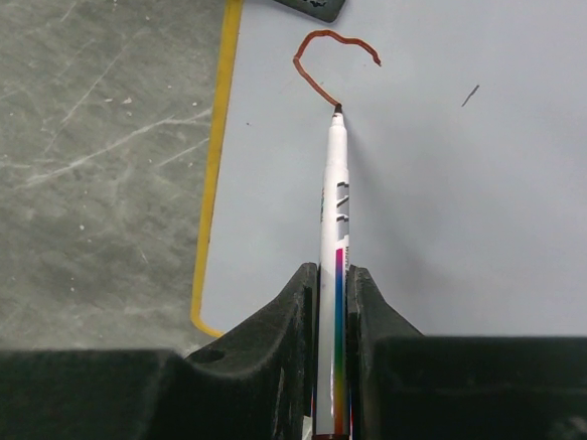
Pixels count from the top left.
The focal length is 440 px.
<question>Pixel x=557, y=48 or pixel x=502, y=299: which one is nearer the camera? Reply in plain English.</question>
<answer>Pixel x=557, y=48 sits closer.</answer>
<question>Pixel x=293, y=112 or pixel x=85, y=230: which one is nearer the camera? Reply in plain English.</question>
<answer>Pixel x=293, y=112 sits closer.</answer>
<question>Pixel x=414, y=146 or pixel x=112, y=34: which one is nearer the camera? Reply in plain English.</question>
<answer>Pixel x=414, y=146 sits closer.</answer>
